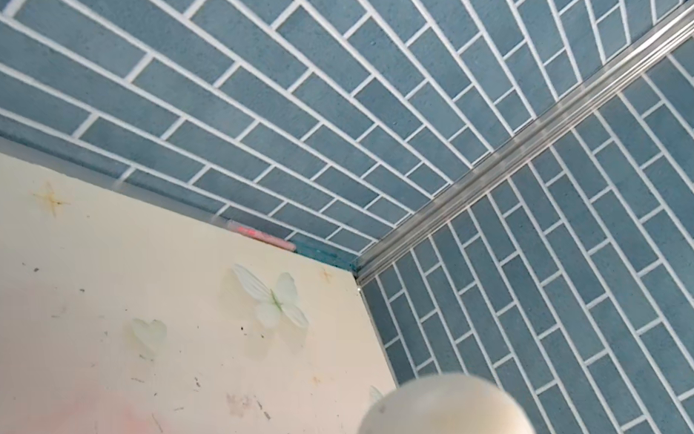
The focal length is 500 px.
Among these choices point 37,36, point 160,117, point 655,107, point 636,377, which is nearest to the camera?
point 37,36

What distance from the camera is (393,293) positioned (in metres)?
0.864

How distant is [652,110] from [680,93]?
0.042 metres

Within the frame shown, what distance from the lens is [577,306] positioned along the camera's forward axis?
66.5 centimetres

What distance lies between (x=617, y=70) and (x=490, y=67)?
0.224 meters

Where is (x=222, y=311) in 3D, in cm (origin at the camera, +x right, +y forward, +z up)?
(-12.8, 56.2, -9.7)

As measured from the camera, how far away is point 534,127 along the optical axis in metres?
0.753

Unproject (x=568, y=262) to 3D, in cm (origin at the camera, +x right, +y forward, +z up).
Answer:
(32.9, 69.0, -6.6)

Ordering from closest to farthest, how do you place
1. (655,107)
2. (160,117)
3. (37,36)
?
(37,36) → (160,117) → (655,107)

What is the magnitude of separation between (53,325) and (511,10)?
53.5cm

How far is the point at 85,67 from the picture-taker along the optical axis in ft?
1.615

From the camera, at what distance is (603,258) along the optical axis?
25.98 inches

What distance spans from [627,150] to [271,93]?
0.500 meters

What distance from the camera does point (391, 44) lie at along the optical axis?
1.856ft

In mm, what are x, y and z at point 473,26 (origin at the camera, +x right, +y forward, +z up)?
(150, 579, 204)

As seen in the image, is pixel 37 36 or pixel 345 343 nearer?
pixel 37 36

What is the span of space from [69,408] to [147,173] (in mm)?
276

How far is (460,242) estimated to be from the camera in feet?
2.655

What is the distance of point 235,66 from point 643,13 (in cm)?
54.6

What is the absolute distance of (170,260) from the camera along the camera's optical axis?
55.4 cm

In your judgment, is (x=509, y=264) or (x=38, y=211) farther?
(x=509, y=264)

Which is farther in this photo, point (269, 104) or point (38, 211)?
point (269, 104)

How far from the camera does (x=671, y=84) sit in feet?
2.181
